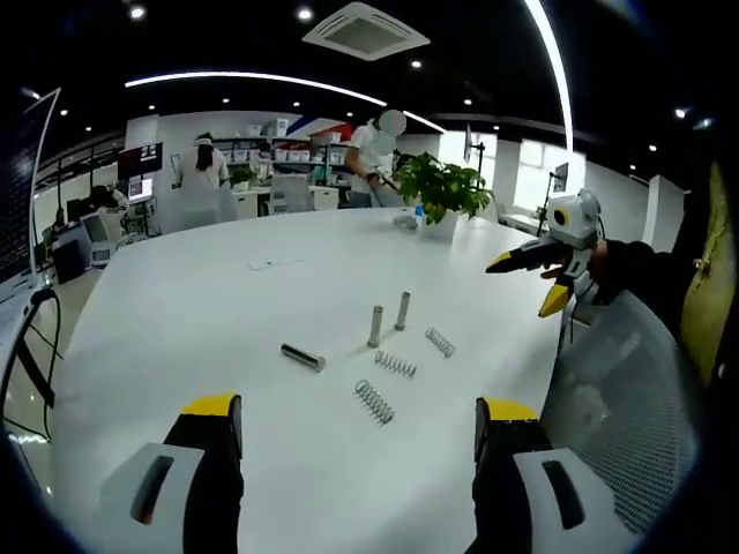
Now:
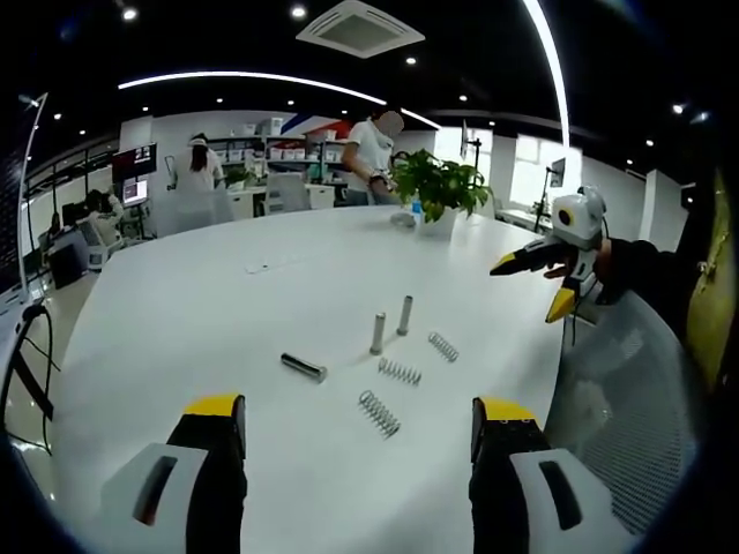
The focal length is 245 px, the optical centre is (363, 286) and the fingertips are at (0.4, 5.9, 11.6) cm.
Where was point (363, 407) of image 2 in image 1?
[358, 397]
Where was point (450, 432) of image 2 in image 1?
[448, 426]
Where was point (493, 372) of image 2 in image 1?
[489, 369]
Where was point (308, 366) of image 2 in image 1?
[307, 356]
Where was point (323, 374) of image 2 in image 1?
[322, 364]
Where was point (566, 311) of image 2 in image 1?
[560, 307]
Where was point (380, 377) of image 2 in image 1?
[376, 369]
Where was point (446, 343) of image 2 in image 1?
[442, 338]
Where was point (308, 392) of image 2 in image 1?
[307, 382]
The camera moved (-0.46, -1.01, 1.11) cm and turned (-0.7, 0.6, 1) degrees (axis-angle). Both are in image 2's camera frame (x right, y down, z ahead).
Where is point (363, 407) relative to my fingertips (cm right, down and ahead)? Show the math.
Same point in image 1: (358, 397)
Lens distortion: too large to triangulate
Depth ≈ 23.0 cm
Right of the camera ≈ 0.0 cm
Down from the camera ≈ 12.5 cm
From the fingertips = (right, down, depth) − fingertips = (0.0, 12.5, 23.0) − (0.4, 5.9, 11.6) = (-0.4, 6.6, 11.4) cm
Between the fingers? no
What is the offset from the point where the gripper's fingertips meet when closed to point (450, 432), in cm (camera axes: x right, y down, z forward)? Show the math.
Same point in image 1: (448, 426)
Lens distortion: too large to triangulate
Depth ≈ 20.3 cm
Right of the camera ≈ 8.8 cm
Down from the camera ≈ 14.6 cm
From the fingertips = (right, down, depth) − fingertips = (8.8, 14.6, 20.3) − (0.4, 5.9, 11.6) = (8.4, 8.7, 8.7) cm
Between the fingers? no
